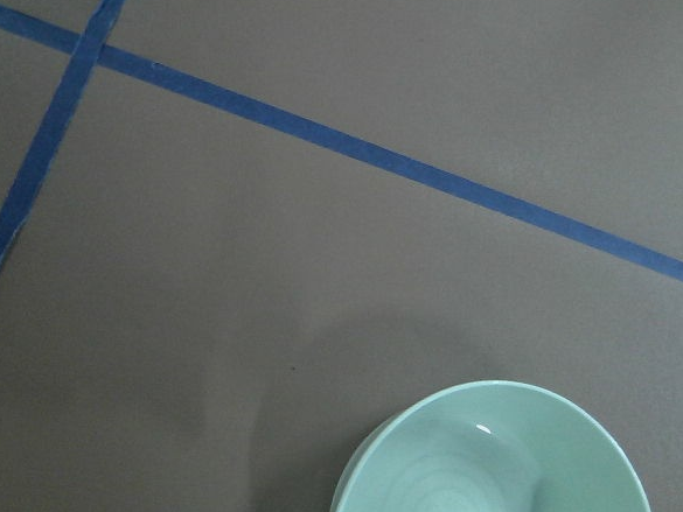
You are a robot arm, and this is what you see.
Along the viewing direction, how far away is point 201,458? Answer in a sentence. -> I'd say 8.3 in.
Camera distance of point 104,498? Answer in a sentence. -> It's 7.8 in away.
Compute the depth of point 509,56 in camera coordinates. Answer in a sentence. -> Its depth is about 10.9 in.
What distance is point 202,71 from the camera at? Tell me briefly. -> Around 9.3 in.
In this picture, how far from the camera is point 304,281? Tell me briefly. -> About 9.1 in.
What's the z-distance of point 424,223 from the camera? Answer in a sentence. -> It's about 9.8 in away.
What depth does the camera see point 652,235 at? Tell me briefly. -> Roughly 11.0 in.
